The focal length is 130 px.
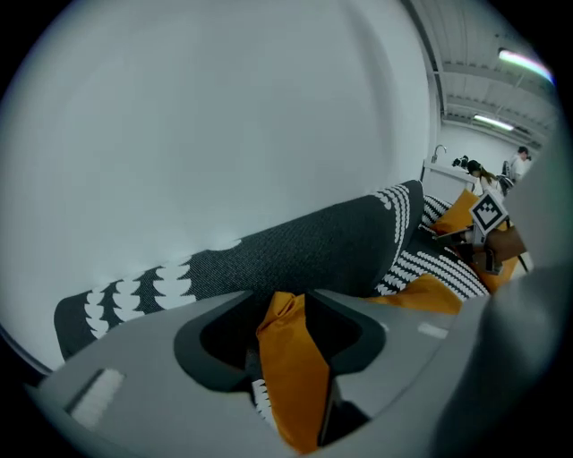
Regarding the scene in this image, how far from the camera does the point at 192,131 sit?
0.361 ft

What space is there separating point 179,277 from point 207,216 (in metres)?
0.079

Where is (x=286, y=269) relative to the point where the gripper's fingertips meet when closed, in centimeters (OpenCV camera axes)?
(-0.8, 0.2, 6.1)

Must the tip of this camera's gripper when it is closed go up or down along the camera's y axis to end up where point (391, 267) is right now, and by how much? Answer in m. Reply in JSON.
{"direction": "down", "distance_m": 0.102}

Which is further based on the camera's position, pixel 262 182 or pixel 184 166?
pixel 262 182

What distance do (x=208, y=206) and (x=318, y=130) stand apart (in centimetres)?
20.4

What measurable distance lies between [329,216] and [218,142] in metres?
0.200

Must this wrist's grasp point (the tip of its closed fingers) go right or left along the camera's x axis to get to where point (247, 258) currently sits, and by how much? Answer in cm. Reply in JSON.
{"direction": "left", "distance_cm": 5.5}

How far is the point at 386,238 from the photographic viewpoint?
31.8 centimetres

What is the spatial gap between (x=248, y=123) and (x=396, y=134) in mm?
536

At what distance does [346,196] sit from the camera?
0.958ft

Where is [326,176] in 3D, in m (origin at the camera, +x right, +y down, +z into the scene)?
(0.074, -0.095, 0.239)

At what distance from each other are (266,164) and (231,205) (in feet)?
0.237

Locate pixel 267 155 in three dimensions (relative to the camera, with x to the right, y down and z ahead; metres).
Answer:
(-0.026, -0.096, 0.168)

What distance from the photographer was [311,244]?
0.196 meters

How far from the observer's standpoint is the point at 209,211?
0.153 meters

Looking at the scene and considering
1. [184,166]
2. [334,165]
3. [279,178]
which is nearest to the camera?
[184,166]

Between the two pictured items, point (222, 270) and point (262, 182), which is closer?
point (222, 270)

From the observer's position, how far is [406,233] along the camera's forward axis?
1.470 feet

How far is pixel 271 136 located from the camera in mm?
161

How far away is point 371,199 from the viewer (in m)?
0.304

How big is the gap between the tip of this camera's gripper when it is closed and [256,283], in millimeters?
61

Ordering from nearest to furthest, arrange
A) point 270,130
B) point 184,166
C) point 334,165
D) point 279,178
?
point 184,166 → point 270,130 → point 279,178 → point 334,165

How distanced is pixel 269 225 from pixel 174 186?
13.7 centimetres

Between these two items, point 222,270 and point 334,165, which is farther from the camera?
point 334,165

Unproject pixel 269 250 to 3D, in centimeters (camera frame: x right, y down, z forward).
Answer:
(-2.3, 3.0, 16.9)

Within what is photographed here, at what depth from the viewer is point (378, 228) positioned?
11.30 inches
